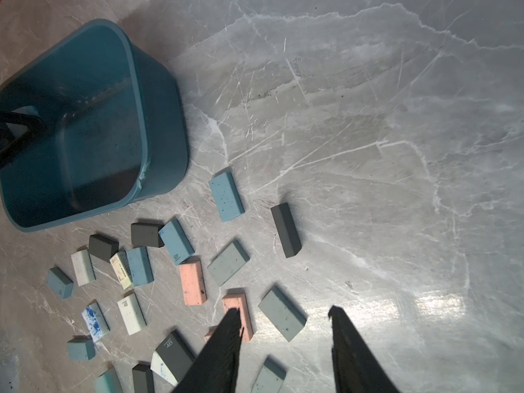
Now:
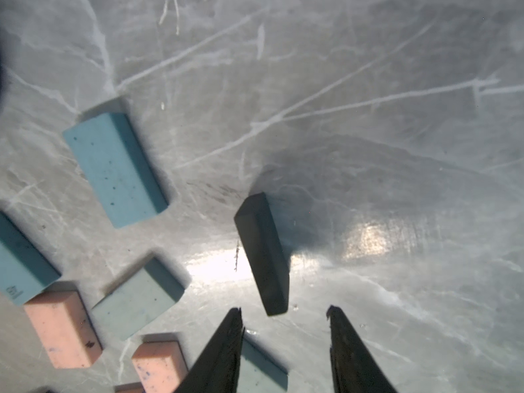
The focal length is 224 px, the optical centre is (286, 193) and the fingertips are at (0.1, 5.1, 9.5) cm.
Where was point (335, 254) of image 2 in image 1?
[325, 234]
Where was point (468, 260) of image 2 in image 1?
[401, 235]
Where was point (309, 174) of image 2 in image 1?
[307, 192]
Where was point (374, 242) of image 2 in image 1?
[345, 226]
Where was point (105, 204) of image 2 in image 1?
[220, 210]
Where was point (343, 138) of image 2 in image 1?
[320, 173]
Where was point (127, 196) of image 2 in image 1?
[229, 206]
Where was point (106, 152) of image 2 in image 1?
[223, 187]
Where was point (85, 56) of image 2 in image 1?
[218, 152]
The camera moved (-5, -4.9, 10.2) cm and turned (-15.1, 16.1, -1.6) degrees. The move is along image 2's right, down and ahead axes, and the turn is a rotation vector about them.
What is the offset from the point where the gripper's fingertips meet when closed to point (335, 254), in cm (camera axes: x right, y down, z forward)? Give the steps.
Same point in image 1: (325, 234)
Lens distortion: small
With the camera's turn undone = (325, 234) rotated by (15.1, -16.1, 1.6) degrees = (261, 174)
Parallax in y = 174 − 254 = -80 px
Pixels from centre = 174 − 193 = -19 px
Depth = (focal length × move down − pixels from centre × move ahead) ÷ parallax = (224 × (-4.9) − (-19) × 10.2) ÷ (-80) = (-1097.6 − (-193.8)) ÷ (-80) = -903.8 ÷ (-80) = 11.3 cm
Right of the camera ≈ 2.5 cm
Down from the camera ≈ 2.9 cm
Offset = (right, down, depth) − fingertips = (2.5, 2.9, 11.3) − (0.1, 5.1, 9.5) = (2.4, -2.2, 1.8) cm
Between the fingers? no
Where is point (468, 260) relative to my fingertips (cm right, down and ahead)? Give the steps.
Same point in image 1: (401, 235)
Lens distortion: small
With the camera's turn undone = (401, 235) rotated by (15.1, -16.1, 1.6) degrees = (328, 176)
Parallax in x = 328 − 468 = -140 px
Pixels from centre = 328 − 286 = 42 px
Depth = (focal length × move right − pixels from centre × move ahead) ÷ parallax = (224 × (-5) − 42 × 10.2) ÷ (-140) = (-1120 − 428.4) ÷ (-140) = -1548.4 ÷ (-140) = 11.1 cm
Right of the camera ≈ 9.1 cm
Down from the camera ≈ 3.1 cm
Offset = (right, down, depth) − fingertips = (9.1, 3.1, 11.1) − (0.1, 5.1, 9.5) = (9.0, -2.0, 1.6) cm
Between the fingers? no
